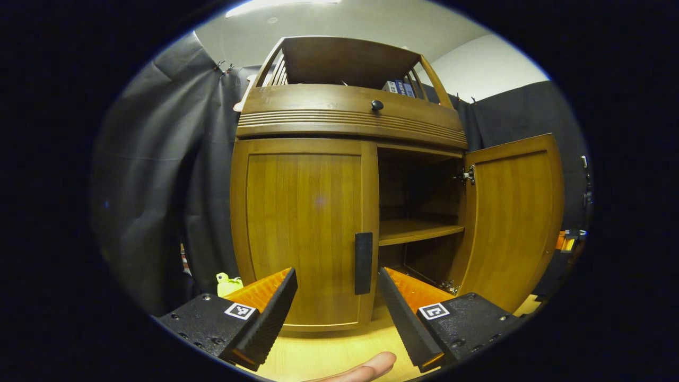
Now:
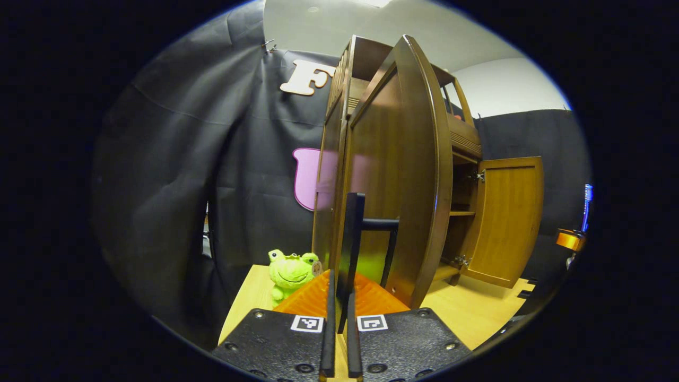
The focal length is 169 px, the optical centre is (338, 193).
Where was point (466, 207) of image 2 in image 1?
[455, 219]
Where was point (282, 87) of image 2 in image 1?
[235, 107]
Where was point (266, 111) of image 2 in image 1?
[224, 135]
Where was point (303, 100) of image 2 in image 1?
hidden
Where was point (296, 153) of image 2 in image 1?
hidden
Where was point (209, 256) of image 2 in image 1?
[189, 274]
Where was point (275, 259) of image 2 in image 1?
[220, 281]
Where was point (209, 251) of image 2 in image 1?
[189, 270]
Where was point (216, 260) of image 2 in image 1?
[194, 278]
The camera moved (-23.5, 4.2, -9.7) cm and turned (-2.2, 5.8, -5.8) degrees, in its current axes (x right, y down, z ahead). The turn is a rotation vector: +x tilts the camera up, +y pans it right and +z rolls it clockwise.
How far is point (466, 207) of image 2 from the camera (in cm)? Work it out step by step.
Match in image 1: (455, 219)
Lens distortion: too large to triangulate
Estimated depth ≈ 55.6 cm
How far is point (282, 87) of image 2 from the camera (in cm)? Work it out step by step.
Match in image 1: (235, 107)
Lens distortion: too large to triangulate
Estimated depth ≈ 65.6 cm
